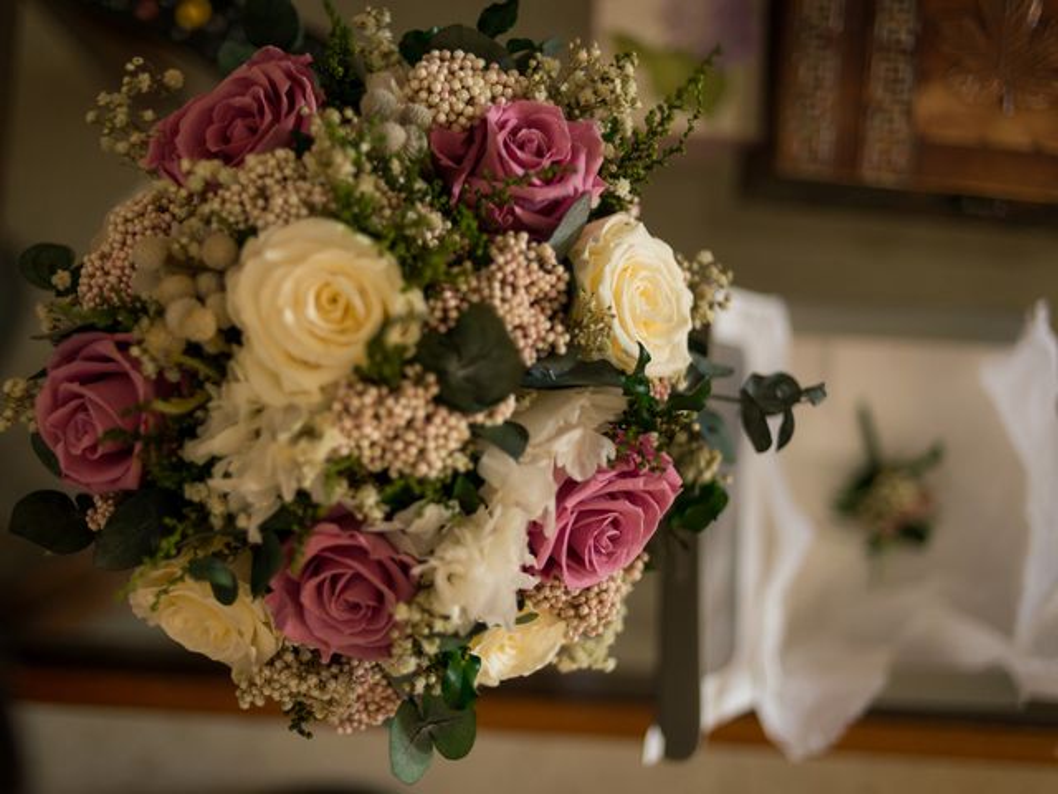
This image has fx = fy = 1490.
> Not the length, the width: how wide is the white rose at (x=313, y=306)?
Edge to edge, the white rose at (x=313, y=306) spans 5.8 cm.
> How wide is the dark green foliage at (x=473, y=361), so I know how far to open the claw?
A grasp on the dark green foliage at (x=473, y=361) requires a jaw opening of about 3.3 cm.
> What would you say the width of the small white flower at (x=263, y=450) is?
To grasp the small white flower at (x=263, y=450), the gripper must open about 4.9 cm.
